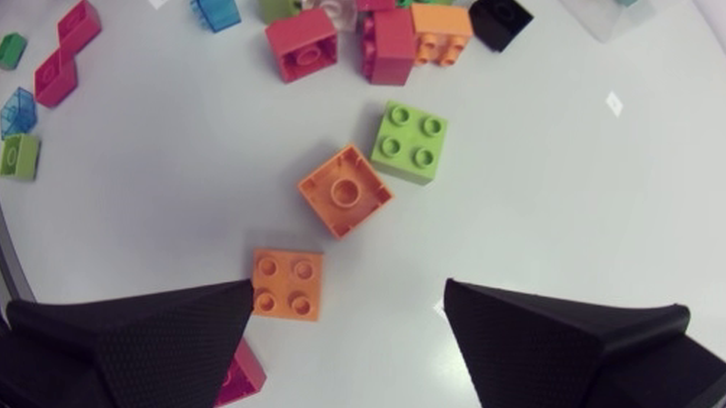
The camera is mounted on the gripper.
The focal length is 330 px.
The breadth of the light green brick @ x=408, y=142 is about 3.2 centimetres.
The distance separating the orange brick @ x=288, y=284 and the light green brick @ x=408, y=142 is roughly 8.5 centimetres.
